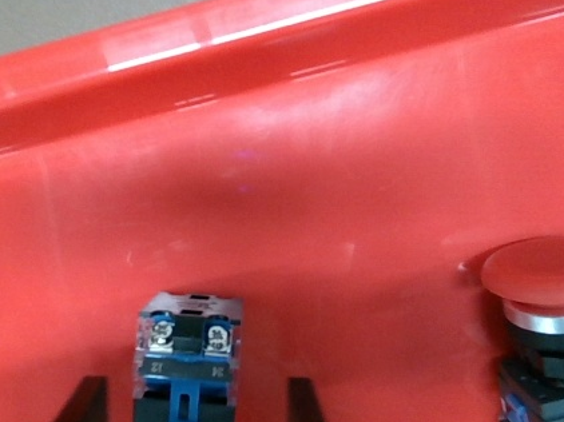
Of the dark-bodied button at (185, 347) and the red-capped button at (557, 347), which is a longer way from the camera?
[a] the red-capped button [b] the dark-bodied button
[a] the red-capped button
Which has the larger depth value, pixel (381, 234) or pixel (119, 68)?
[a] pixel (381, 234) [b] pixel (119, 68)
[a] pixel (381, 234)
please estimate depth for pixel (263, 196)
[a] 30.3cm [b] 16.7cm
[b] 16.7cm
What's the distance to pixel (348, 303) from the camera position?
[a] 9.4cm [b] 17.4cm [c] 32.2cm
[b] 17.4cm
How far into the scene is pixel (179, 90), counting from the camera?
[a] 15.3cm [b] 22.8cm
[a] 15.3cm
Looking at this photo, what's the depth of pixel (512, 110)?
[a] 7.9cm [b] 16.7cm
[b] 16.7cm
